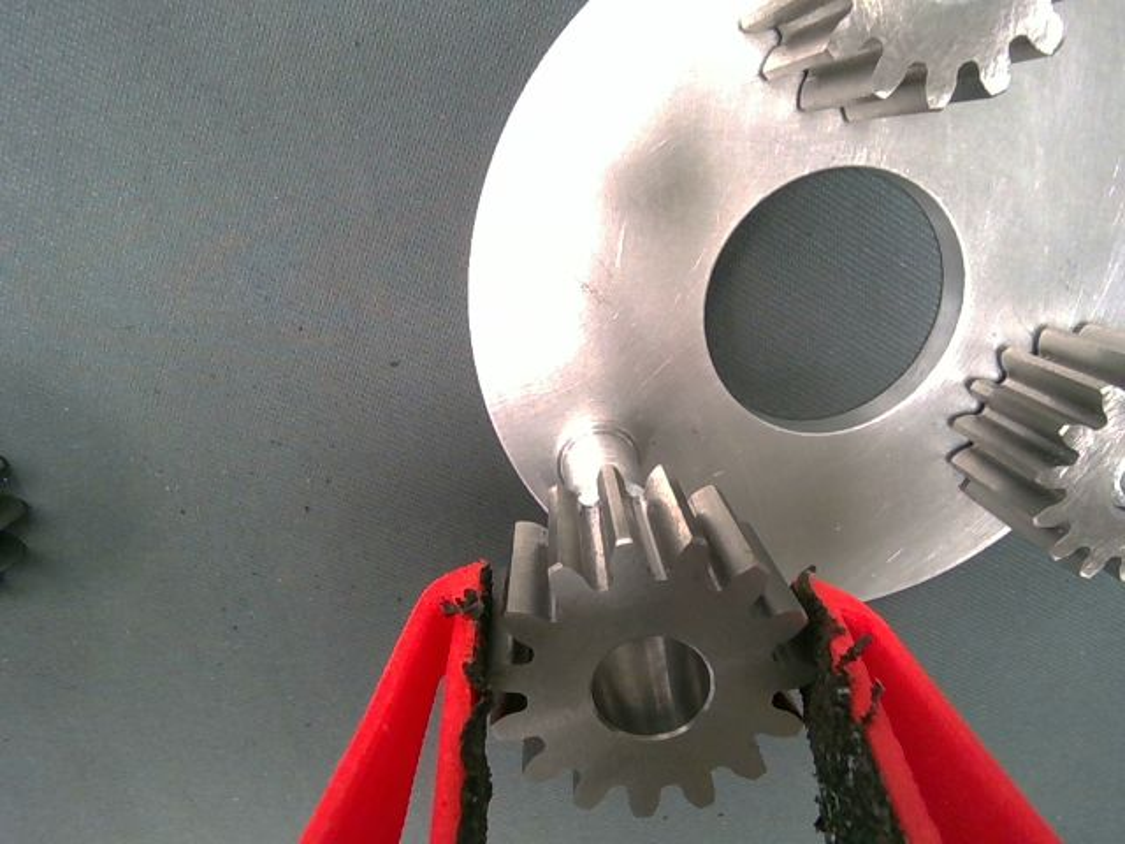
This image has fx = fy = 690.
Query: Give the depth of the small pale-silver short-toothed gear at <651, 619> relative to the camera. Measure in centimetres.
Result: about 8.1 centimetres
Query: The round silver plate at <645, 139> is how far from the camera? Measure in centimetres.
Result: about 11.6 centimetres
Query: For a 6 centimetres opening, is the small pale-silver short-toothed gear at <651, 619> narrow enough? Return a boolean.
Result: true
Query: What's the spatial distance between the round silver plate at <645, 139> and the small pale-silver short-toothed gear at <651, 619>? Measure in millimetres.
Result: about 80 millimetres
